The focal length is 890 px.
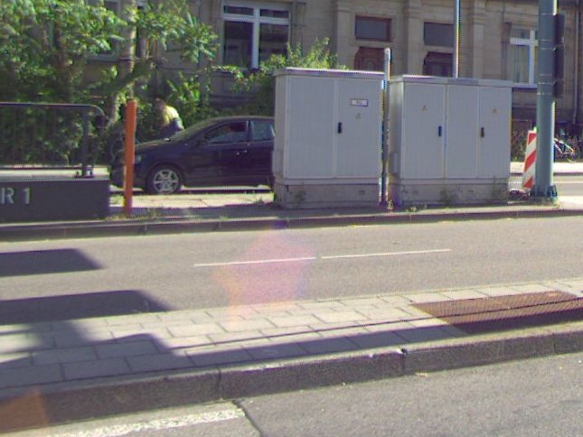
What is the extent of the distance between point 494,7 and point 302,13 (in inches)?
273

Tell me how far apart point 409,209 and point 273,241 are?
12.0 ft

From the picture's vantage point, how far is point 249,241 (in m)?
11.6

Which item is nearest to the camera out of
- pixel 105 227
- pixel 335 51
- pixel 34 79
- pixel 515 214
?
pixel 105 227

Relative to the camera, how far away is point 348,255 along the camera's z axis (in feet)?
32.6

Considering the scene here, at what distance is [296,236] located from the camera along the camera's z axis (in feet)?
39.5

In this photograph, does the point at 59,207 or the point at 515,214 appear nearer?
the point at 59,207

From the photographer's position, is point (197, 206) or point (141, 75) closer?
point (197, 206)

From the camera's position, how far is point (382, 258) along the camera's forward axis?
9.50 metres

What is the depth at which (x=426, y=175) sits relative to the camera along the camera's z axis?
15.2 meters

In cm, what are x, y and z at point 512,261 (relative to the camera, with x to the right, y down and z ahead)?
(222, 44, 888)

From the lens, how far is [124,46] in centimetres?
2423

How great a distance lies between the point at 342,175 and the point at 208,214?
95.4 inches

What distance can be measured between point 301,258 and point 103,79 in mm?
15227

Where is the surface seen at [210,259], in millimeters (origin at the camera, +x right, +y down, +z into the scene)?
(-791, 397, 9807)

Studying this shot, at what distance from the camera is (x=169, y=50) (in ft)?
86.5

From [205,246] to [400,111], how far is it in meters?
5.26

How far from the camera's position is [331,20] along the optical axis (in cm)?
2772

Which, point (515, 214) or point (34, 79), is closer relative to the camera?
point (515, 214)

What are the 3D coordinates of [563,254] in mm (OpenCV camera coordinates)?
(2966, 412, 9538)

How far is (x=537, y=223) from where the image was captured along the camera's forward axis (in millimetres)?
13031

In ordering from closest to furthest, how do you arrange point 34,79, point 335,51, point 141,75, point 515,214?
point 515,214, point 34,79, point 141,75, point 335,51

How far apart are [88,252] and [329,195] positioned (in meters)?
5.08
